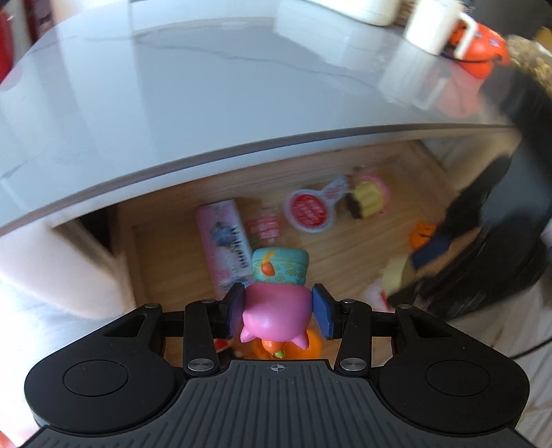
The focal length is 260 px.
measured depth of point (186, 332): 7.6cm
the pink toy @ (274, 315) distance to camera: 12.1cm
